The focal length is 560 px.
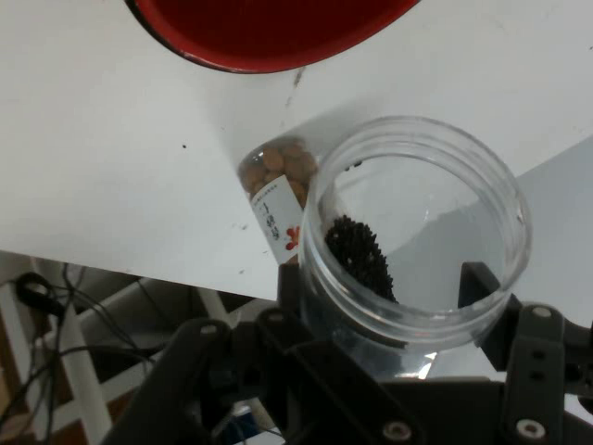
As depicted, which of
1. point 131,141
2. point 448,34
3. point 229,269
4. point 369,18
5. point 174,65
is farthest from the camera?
point 229,269

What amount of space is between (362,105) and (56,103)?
234mm

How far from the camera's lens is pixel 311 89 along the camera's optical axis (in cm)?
39.3

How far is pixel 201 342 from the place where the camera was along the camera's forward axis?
0.132m

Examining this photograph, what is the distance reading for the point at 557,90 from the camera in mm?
614

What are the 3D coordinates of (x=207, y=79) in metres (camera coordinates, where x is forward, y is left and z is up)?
(0.335, 0.054, 0.085)

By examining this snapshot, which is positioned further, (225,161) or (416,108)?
(416,108)

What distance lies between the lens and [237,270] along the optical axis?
2.181ft

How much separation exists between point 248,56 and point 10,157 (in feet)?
0.542

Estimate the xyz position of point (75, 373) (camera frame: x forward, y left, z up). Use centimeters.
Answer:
(86.1, 33.8, -23.0)

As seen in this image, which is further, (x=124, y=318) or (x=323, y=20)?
(x=124, y=318)

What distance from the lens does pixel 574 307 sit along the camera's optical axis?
3.245 ft

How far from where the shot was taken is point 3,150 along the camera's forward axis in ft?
1.022

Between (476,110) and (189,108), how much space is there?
325mm

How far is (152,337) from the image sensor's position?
1756 millimetres

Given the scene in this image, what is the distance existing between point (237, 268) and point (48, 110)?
0.380 meters

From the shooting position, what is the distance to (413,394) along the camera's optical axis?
0.113 m

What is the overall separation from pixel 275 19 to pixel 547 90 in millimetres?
448

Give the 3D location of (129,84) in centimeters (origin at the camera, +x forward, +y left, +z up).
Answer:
(31.0, 9.2, 7.5)

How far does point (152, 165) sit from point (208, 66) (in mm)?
177

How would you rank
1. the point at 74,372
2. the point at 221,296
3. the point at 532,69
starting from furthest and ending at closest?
the point at 221,296
the point at 74,372
the point at 532,69

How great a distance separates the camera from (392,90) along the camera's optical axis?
17.57 inches
